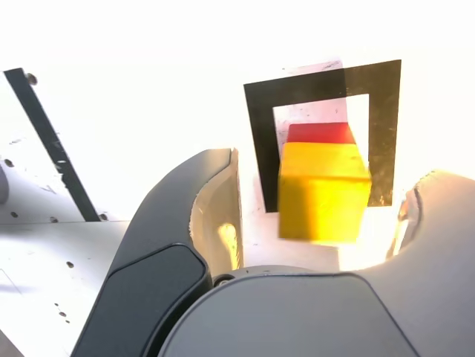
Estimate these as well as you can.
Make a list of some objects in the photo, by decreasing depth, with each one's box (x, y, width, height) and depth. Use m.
- red cube: [286, 122, 69, 22], 0.179 m
- yellow cube: [278, 142, 93, 103], 0.133 m

